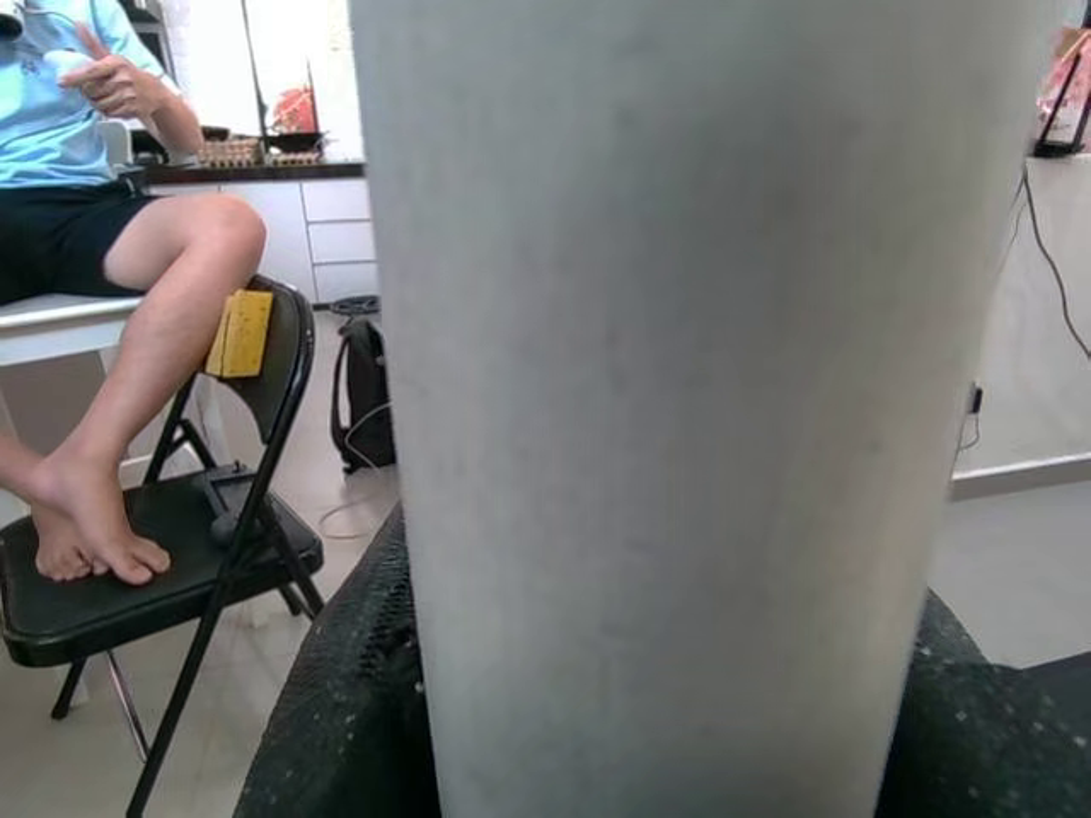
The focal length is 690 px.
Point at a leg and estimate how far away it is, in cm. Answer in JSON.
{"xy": [191, 247], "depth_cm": 89.9}
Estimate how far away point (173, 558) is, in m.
0.830
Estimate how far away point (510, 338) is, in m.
0.055
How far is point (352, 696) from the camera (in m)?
0.059
